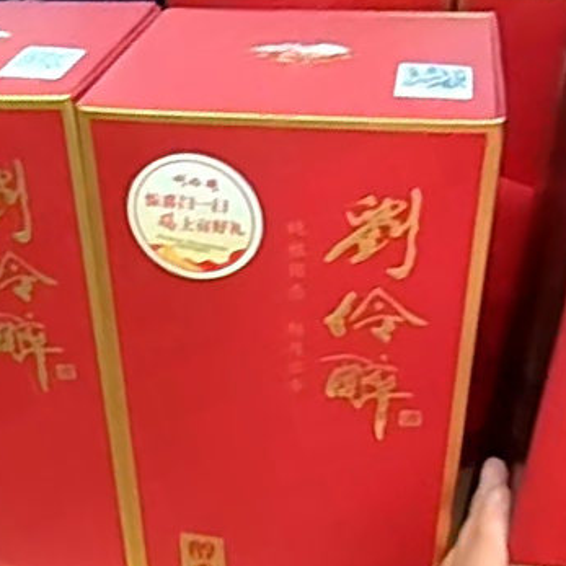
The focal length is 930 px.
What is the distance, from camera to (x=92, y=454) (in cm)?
42.5

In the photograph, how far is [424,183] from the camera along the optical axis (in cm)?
32.2

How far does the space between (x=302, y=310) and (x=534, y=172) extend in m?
0.095

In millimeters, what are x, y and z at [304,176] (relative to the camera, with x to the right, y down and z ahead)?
(7, -36, 324)

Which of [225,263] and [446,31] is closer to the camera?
[225,263]

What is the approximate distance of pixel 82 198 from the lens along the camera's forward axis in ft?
1.158

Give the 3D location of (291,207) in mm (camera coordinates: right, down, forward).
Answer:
(3, -26, 331)

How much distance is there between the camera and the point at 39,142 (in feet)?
1.131

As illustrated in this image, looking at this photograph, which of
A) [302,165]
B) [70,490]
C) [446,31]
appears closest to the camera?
[302,165]

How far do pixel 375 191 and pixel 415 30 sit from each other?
0.325ft

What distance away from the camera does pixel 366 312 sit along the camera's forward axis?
34.9 centimetres

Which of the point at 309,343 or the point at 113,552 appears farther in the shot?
the point at 113,552

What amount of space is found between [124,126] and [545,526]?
21.1 centimetres

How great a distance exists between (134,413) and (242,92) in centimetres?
14.9

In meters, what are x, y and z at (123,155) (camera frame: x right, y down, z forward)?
(-0.058, -0.046, 0.332)

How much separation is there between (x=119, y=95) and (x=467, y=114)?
0.393 ft

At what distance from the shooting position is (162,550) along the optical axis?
439 millimetres

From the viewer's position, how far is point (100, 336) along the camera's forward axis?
0.384 metres

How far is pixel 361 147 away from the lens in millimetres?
317

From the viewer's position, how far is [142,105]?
32.2 centimetres

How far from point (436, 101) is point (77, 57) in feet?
0.474

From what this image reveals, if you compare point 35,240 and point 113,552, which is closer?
point 35,240

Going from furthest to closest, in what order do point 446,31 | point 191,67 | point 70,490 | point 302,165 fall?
point 70,490 → point 446,31 → point 191,67 → point 302,165
